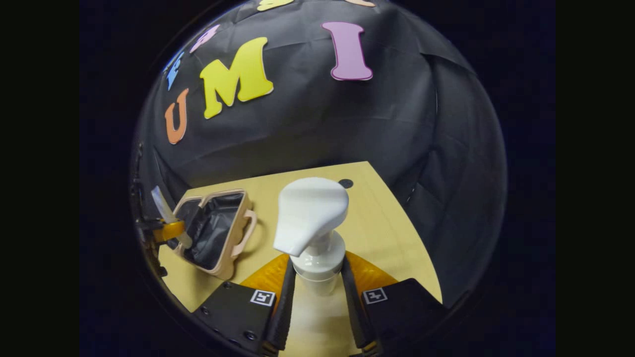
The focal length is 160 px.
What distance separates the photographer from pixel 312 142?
1.951ft

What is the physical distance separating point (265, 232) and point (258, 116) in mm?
466

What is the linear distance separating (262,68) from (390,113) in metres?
0.533

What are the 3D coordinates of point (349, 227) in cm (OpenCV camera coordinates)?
(8.1, 14.1, 39.8)

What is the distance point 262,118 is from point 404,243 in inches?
25.70

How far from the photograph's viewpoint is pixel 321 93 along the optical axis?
0.463 meters

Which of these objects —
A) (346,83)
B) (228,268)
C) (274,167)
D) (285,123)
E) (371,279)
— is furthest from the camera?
(274,167)

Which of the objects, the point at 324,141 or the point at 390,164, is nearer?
the point at 324,141

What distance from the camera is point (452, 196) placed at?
585mm

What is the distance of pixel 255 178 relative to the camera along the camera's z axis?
0.661 metres

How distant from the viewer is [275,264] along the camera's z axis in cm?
11.2

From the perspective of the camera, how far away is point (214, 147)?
22.91 inches

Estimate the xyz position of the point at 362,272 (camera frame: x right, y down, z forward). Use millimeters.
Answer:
(33, 79, 98)

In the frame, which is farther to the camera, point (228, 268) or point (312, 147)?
point (312, 147)

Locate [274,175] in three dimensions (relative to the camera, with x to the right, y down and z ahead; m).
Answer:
(-0.196, -0.030, 0.660)

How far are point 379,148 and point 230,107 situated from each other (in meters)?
0.654

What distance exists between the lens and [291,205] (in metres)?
0.078

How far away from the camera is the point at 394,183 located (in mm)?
783

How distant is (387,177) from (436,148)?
1.101 feet

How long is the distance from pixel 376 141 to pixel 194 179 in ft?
3.261

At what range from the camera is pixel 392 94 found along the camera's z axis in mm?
477

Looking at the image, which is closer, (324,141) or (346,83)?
(346,83)

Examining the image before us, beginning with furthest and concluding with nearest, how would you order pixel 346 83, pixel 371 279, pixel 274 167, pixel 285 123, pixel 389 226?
pixel 274 167 > pixel 285 123 > pixel 346 83 > pixel 389 226 > pixel 371 279
